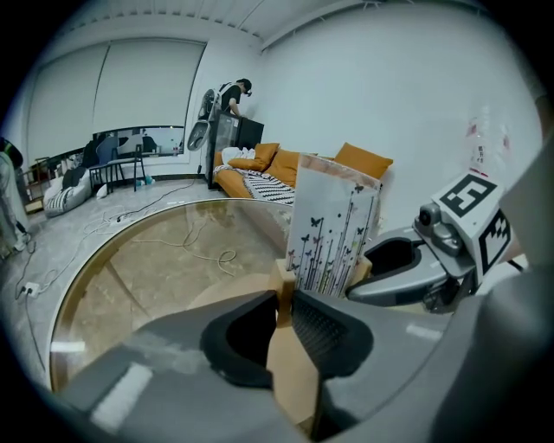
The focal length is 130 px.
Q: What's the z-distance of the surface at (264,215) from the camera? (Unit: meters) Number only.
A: 0.37
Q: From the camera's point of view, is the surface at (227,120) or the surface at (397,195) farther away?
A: surface at (227,120)
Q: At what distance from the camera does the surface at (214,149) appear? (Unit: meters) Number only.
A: 1.40
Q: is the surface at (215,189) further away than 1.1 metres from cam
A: Yes.
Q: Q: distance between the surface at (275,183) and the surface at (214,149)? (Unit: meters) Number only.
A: 1.10
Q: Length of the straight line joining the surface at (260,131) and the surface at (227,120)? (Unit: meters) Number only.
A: 0.50
